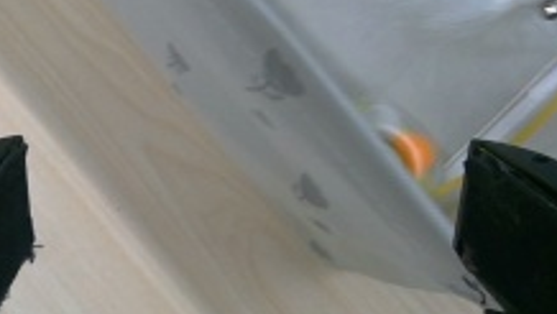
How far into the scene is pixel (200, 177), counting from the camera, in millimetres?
roughly 357 mm

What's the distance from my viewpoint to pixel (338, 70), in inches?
roughly 14.8 in

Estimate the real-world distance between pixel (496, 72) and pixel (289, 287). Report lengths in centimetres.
roughly 20.0 cm

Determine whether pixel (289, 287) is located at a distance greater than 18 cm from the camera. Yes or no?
yes

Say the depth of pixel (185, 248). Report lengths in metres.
roughly 0.351 m

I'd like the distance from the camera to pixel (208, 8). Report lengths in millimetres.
roughly 200 mm

